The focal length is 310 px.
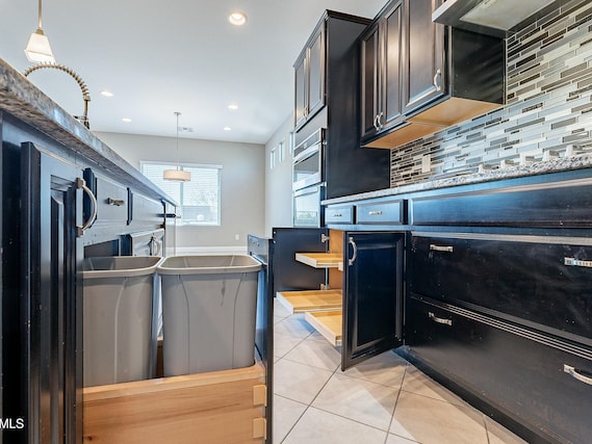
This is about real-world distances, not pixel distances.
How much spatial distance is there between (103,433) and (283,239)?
1752 millimetres

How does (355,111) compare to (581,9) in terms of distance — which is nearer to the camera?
(581,9)

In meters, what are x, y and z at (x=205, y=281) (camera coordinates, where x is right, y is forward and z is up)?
(-0.22, 0.74, -0.14)

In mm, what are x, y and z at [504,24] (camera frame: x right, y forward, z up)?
(1059, 1624, 1011)

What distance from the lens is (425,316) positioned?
1478mm

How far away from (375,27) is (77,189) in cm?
235

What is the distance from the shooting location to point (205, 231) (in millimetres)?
6963

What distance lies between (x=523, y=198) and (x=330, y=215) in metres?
1.40

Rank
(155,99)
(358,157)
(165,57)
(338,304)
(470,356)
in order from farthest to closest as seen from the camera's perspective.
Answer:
(155,99), (165,57), (358,157), (338,304), (470,356)

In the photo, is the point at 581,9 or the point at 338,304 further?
the point at 338,304

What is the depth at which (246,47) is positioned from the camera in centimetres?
325

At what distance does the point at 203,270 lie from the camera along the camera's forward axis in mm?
730

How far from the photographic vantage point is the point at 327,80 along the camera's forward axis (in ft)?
7.73

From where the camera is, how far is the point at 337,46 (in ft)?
7.80

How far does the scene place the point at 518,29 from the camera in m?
1.65

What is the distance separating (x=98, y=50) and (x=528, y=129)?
396 centimetres

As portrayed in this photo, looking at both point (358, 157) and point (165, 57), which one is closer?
point (358, 157)

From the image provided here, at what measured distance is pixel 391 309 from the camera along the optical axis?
159 cm

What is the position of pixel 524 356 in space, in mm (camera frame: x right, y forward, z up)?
(752, 1051, -442)

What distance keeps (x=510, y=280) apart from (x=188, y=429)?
1.10 metres

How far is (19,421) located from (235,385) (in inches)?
16.3

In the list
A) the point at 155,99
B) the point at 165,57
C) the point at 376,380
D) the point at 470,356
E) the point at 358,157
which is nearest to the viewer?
the point at 470,356

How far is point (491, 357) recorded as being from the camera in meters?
1.16
